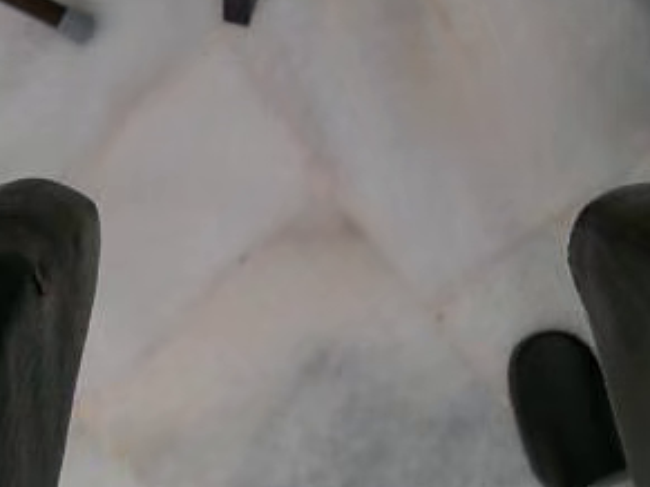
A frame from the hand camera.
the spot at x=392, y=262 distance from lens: 67.3 cm
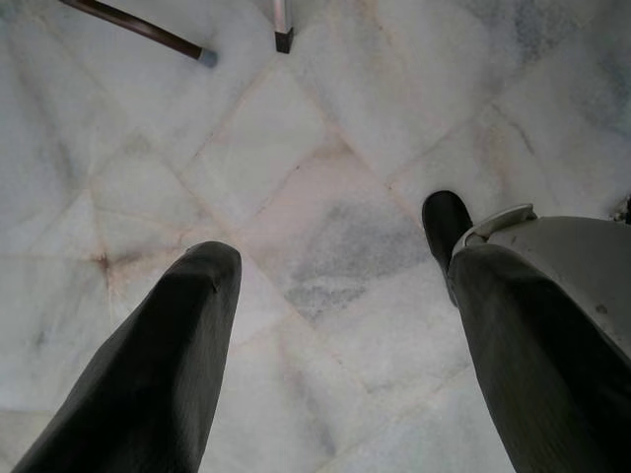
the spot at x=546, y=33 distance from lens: 58.0 cm
